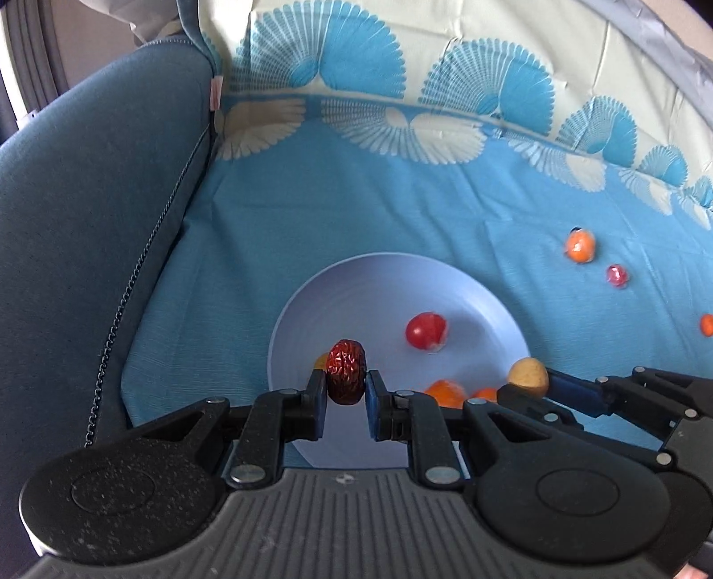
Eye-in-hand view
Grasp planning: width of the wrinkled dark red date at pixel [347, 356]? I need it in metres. 0.017 m
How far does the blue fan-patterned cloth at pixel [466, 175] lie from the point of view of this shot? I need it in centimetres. 41.0 cm
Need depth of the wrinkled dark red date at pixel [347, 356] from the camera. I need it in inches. 5.7 in
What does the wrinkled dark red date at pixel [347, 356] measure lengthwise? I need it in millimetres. 29 mm
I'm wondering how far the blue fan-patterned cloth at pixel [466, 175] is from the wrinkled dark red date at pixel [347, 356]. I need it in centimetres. 36.6 cm
